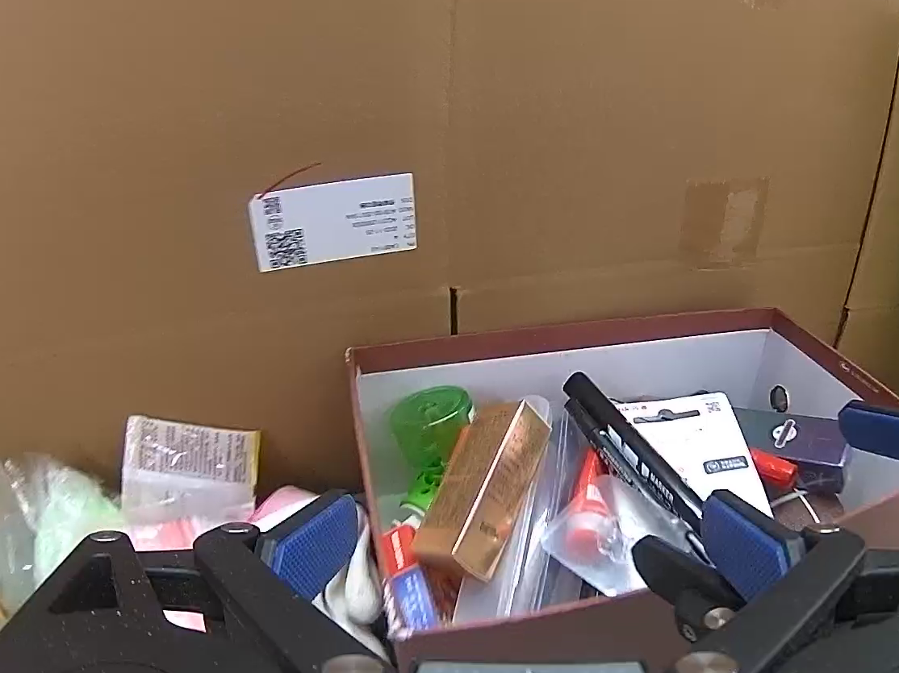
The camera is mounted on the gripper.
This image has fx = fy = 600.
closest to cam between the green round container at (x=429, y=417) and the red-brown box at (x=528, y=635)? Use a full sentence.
Between the green round container at (x=429, y=417) and the red-brown box at (x=528, y=635), the one closer to the camera is the red-brown box.

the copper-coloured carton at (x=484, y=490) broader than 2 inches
No.

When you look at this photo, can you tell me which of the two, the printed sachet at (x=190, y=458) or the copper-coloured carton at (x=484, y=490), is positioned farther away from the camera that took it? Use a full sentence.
Depth comparison of the printed sachet at (x=190, y=458) and the copper-coloured carton at (x=484, y=490): the farther is the printed sachet.

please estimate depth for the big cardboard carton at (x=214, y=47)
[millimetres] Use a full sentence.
The distance from the camera to the big cardboard carton at (x=214, y=47) is 210 millimetres.

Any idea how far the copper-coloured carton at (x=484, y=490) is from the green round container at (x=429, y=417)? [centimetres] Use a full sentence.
In the real scene, the copper-coloured carton at (x=484, y=490) and the green round container at (x=429, y=417) are separated by 7.7 centimetres, point to point.

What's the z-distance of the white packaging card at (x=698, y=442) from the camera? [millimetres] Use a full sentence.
In this image, the depth of the white packaging card at (x=698, y=442) is roughly 303 millimetres.

